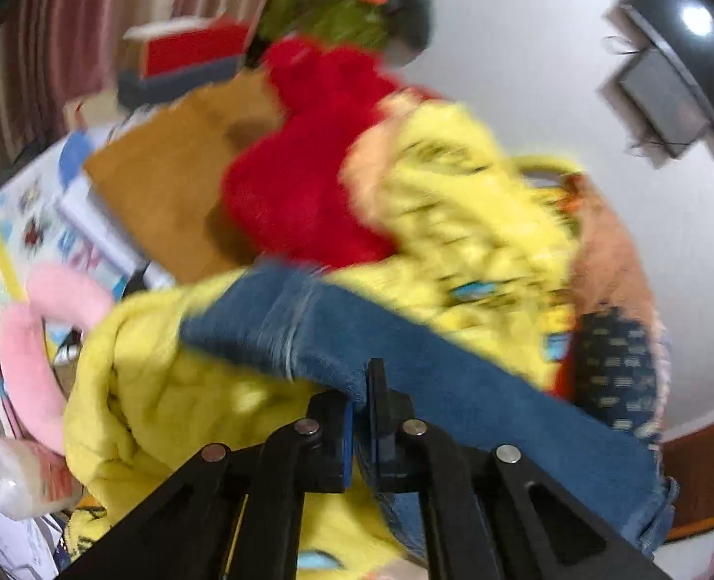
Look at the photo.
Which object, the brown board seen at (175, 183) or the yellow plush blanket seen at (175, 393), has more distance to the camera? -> brown board
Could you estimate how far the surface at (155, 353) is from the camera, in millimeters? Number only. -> 158
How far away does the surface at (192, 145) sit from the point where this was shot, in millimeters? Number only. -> 262
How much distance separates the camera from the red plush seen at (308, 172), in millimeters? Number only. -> 196
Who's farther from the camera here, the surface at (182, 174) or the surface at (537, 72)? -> surface at (537, 72)
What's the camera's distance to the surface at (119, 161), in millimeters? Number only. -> 206
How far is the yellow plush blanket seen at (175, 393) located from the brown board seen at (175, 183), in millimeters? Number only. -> 202
